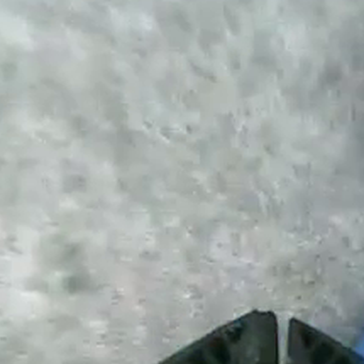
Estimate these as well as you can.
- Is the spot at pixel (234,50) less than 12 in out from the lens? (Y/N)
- Y
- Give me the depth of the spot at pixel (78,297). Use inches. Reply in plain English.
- The spot at pixel (78,297) sits 6.6 in from the camera.
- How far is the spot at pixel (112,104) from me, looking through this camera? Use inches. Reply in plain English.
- The distance from the camera to the spot at pixel (112,104) is 5.9 in.
